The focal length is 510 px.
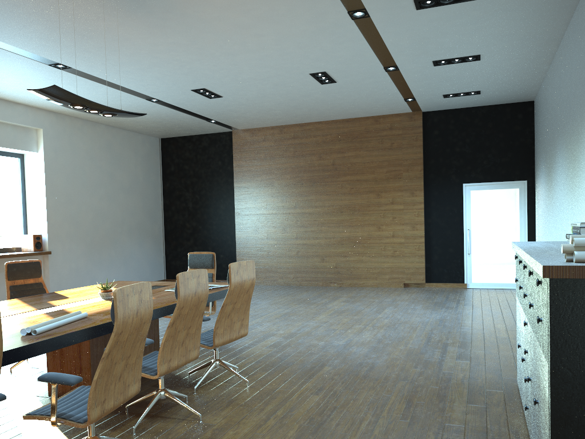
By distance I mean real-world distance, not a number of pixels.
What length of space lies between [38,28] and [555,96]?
267 inches

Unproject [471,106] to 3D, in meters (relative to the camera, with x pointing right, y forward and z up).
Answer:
(3.63, 10.28, 2.77)

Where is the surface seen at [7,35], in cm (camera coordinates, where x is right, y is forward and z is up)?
(-329, 585, 240)

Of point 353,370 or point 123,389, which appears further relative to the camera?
point 353,370

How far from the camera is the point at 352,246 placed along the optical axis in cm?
1122

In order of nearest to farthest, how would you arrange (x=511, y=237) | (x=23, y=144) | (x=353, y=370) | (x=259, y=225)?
(x=353, y=370), (x=23, y=144), (x=511, y=237), (x=259, y=225)

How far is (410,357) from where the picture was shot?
5.33 metres

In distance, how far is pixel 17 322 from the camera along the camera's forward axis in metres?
3.62

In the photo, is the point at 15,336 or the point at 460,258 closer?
the point at 15,336

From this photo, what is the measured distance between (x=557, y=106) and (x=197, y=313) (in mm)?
5884

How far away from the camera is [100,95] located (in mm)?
8592

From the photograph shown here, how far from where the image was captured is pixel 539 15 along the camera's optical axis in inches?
225

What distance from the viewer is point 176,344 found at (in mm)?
3705

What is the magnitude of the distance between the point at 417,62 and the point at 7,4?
5153 millimetres

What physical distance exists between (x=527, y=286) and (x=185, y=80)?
246 inches

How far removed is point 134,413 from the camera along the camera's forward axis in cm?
395

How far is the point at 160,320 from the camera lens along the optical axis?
7866mm

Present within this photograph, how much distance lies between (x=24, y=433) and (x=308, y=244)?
27.5 ft

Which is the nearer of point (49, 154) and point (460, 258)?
point (49, 154)

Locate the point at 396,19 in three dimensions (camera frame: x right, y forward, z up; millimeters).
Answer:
(1173, 5723, 2522)

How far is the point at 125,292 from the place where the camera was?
281cm

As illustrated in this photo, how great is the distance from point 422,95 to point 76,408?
8.13 meters

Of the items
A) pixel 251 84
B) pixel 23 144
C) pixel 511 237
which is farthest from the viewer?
pixel 511 237
